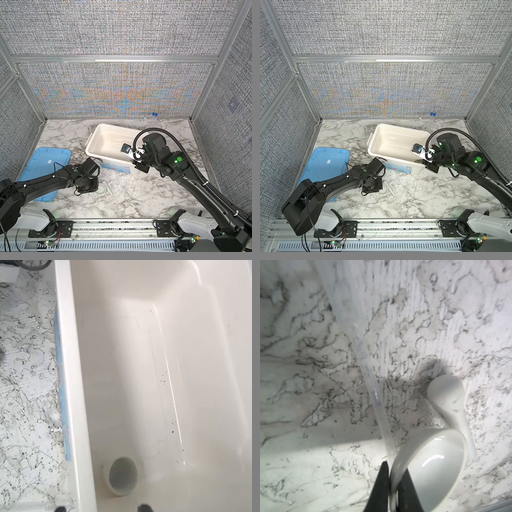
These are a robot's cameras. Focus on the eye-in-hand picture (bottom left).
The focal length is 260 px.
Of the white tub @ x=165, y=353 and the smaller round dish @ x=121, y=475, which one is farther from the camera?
The white tub
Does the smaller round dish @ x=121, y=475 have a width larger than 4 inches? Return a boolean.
False
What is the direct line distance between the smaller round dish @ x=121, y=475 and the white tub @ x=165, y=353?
21.1 centimeters
